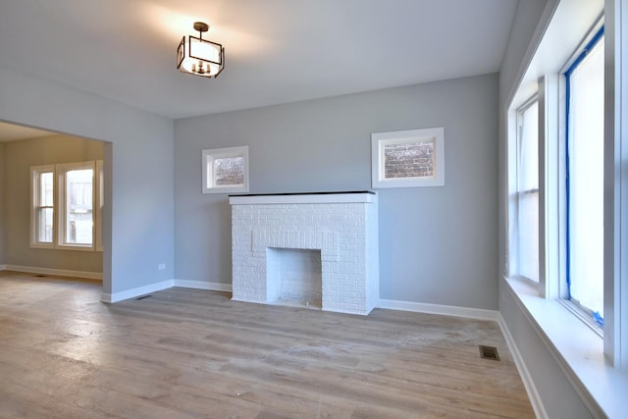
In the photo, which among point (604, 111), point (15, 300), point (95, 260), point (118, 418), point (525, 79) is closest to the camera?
point (604, 111)

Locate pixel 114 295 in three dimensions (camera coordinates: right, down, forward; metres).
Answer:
(-2.77, 1.20, 4.70)

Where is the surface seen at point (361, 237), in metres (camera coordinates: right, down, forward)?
(0.57, 0.34, 4.03)

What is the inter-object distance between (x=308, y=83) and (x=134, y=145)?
2799mm

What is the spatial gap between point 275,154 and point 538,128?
10.9ft

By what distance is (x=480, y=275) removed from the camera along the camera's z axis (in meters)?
3.89

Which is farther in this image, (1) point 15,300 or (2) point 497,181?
(1) point 15,300

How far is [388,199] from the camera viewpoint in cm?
430

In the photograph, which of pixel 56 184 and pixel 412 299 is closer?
pixel 412 299

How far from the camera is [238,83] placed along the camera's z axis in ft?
13.5

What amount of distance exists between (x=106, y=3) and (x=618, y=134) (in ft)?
10.4

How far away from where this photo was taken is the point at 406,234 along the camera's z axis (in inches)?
166

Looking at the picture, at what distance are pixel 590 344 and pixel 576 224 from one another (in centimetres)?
84

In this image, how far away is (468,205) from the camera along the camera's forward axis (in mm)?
3936

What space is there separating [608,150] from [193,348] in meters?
3.19

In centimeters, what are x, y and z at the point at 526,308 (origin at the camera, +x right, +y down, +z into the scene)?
(135, 63, 216)

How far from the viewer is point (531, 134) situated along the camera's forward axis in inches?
111

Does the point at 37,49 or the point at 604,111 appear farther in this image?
the point at 37,49

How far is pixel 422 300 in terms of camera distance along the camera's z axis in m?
4.14

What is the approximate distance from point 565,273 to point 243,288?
3.68 meters

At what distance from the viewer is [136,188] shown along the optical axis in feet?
16.6

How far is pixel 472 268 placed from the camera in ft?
12.9

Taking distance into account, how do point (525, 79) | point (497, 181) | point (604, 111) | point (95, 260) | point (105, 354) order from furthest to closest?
point (95, 260) > point (497, 181) > point (105, 354) > point (525, 79) > point (604, 111)
